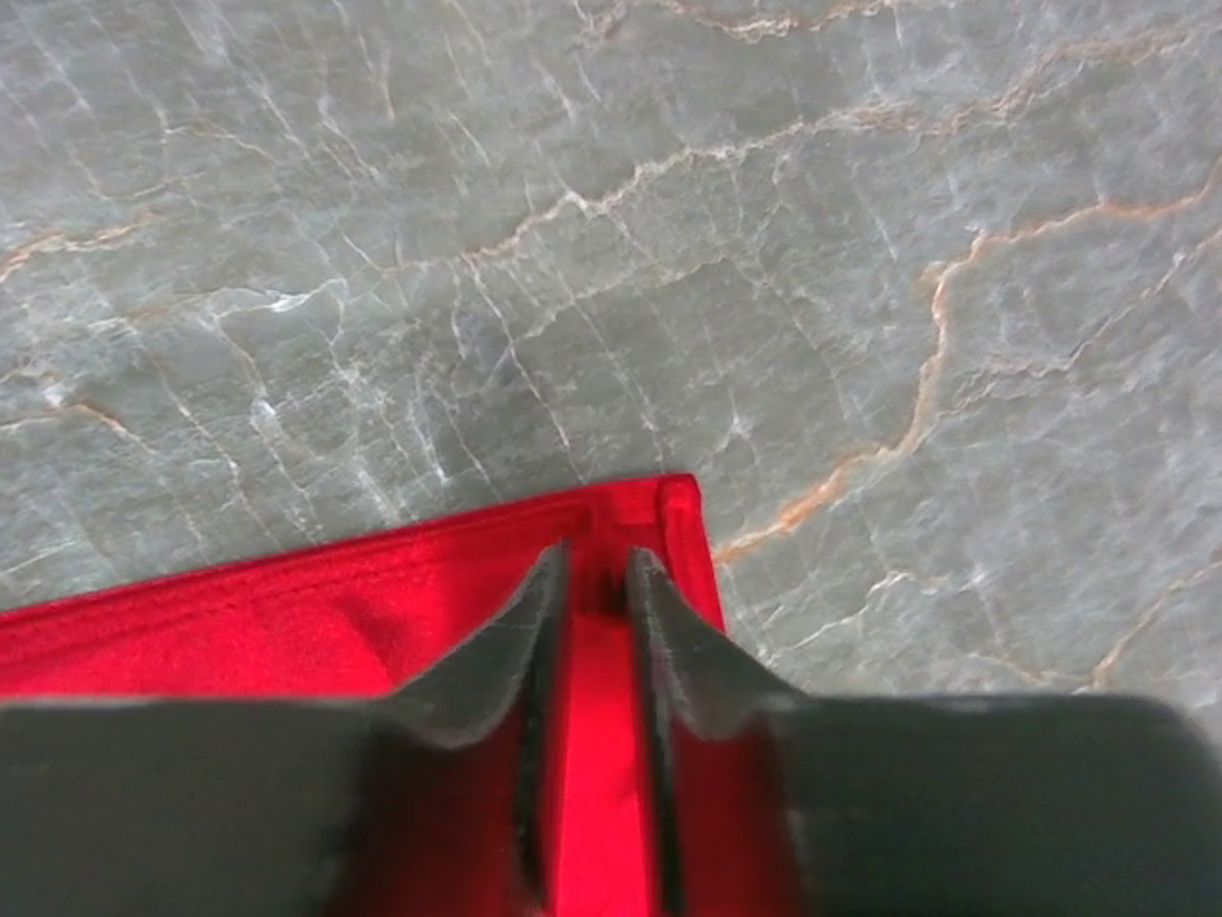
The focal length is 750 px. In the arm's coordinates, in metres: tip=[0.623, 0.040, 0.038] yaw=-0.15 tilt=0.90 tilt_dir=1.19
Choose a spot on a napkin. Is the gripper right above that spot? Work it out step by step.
Napkin: pixel (287, 621)
Going straight down, the gripper lands at: (579, 555)
Offset right in the picture ≈ -0.060 m
Offset up in the picture ≈ -0.011 m
Picture right, in the arm's axes = (cos(yaw), sin(yaw)) = (cos(-0.15), sin(-0.15)) = (0.989, -0.149)
Picture up, in the arm's axes = (-sin(yaw), cos(yaw)) = (0.149, 0.989)
Move = offset right × picture right + offset up × picture up = -0.060 × (0.989, -0.149) + (-0.011) × (0.149, 0.989) = (-0.061, -0.002) m
New position = tip + move = (0.623, 0.040) + (-0.061, -0.002) = (0.562, 0.038) m
Distance to move = √((-0.061)² + (-0.002)²) = 0.061 m
Lined up (within 0.02 m)? 0.061 ≥ 0.02, so no
